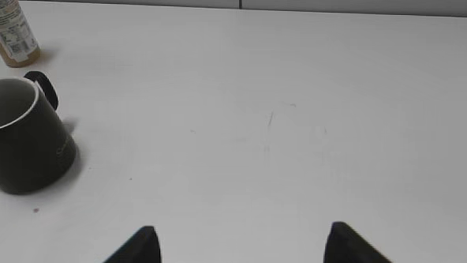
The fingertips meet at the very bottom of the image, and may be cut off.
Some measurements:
[request] How far must I translate sideways so my jaws align with the black mug near (35, 149)? No need to be exact. Reply in plain English.
[reply] Best guess: 20 cm to the left.
[request] In the direction the gripper is pointing, how far off is the black mug near (35, 149)? No need to be exact. Reply in plain English.
[reply] 26 cm forward.
